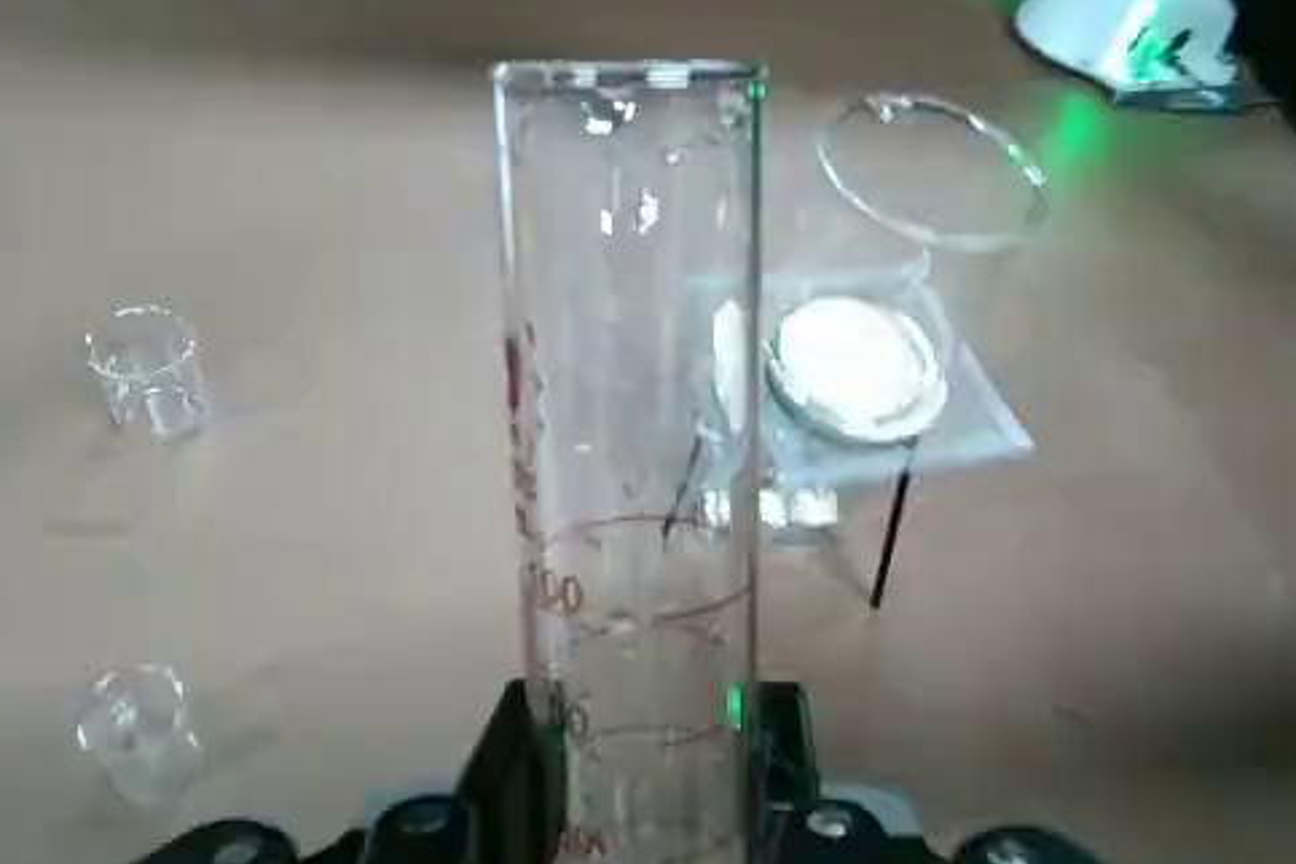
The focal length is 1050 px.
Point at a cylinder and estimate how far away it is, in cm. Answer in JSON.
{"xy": [629, 159], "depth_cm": 11.5}
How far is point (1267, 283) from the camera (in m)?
0.826
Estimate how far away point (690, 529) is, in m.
0.128
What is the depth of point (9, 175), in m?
0.644
